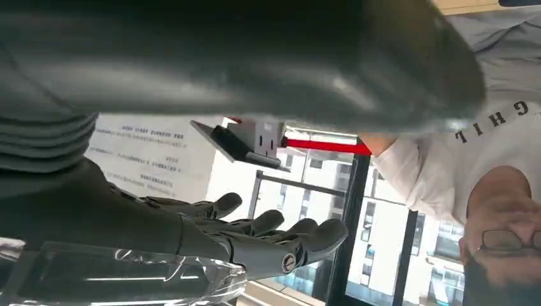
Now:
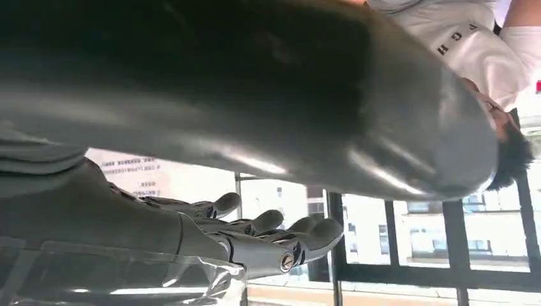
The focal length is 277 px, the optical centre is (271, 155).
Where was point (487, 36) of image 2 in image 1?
out of view
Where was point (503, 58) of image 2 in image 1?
out of view
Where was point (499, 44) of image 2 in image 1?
out of view
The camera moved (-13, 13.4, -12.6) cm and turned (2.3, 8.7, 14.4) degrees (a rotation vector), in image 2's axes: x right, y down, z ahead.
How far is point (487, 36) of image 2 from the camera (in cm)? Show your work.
In image 1: out of view, so can't triangulate
Depth ≈ 67.9 cm
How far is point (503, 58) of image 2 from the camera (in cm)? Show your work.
In image 1: out of view, so can't triangulate
Depth ≈ 66.8 cm
